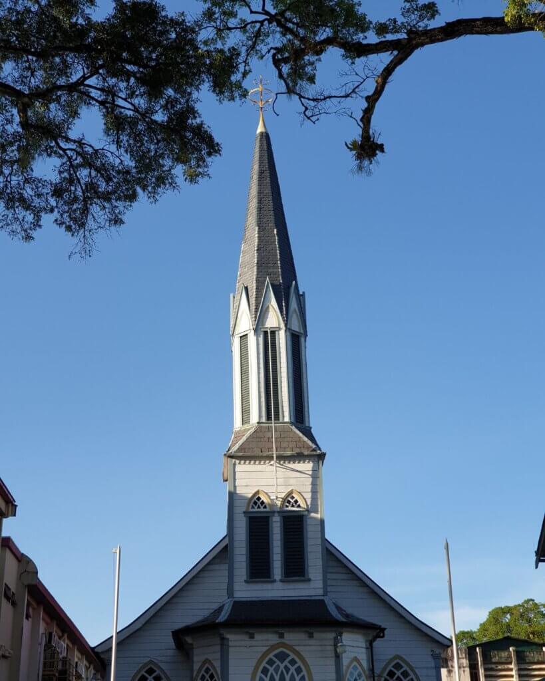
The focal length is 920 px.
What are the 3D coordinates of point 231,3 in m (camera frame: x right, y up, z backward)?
(-0.58, 4.80, -13.08)

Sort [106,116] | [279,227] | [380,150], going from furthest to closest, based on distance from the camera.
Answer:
[279,227] > [106,116] > [380,150]

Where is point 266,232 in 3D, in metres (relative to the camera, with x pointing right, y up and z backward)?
(-0.24, 4.35, -36.97)

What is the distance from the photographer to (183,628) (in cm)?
3064

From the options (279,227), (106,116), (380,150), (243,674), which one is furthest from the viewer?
(279,227)

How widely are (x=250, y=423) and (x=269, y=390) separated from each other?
139cm

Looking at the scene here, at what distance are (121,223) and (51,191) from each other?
124cm

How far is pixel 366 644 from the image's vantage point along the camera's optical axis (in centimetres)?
3062

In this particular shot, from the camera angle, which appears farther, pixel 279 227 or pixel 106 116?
pixel 279 227

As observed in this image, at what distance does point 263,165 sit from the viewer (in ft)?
129

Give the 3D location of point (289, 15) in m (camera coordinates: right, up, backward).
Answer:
(0.24, 4.52, -12.78)

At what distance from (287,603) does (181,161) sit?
781 inches

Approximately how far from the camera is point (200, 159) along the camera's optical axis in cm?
1452

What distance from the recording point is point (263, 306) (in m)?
34.9

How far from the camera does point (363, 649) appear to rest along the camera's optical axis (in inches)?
1192

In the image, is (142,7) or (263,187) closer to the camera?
(142,7)

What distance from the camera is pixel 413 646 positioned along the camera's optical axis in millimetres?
33156

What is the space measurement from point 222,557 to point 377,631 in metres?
6.42

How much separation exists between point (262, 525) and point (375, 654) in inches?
252

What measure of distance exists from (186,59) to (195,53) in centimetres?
15

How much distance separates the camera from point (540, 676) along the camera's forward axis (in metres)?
19.2

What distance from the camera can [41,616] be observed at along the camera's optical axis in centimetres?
2553

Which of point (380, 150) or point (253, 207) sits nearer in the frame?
point (380, 150)
